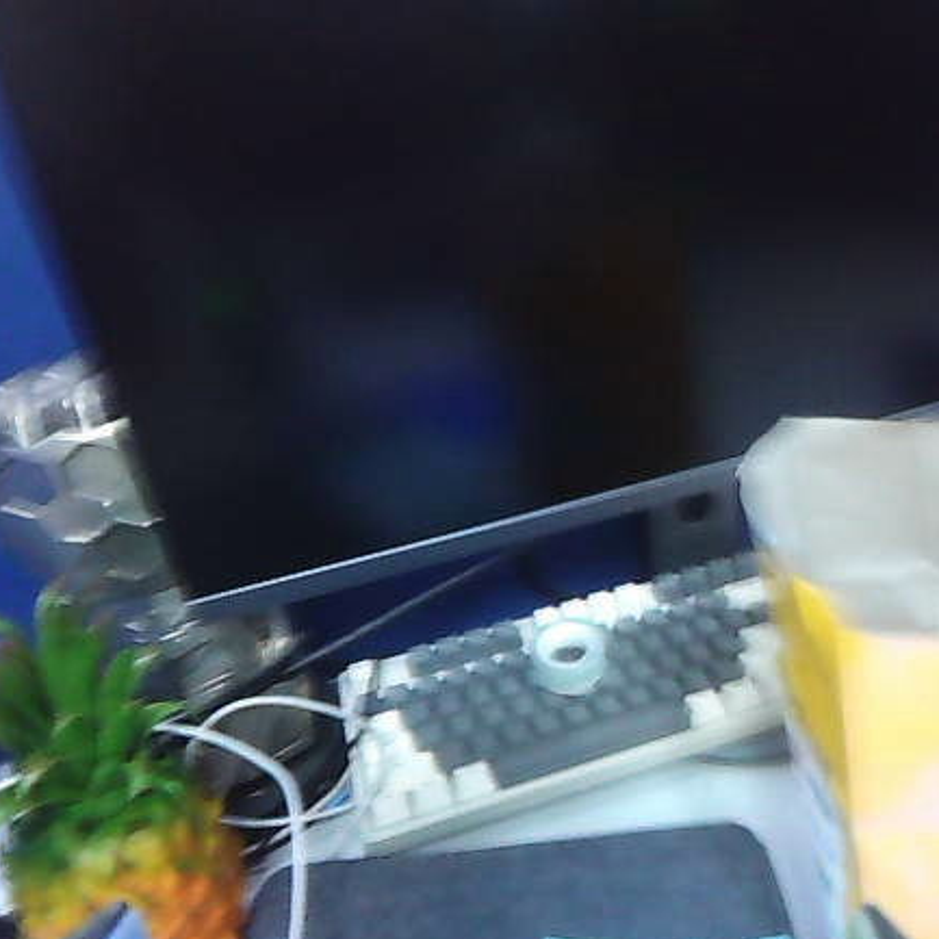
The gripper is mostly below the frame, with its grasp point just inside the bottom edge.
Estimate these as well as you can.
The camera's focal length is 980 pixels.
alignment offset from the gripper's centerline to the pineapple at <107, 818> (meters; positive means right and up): -0.207, -0.250
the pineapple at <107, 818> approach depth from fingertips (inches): 10.1
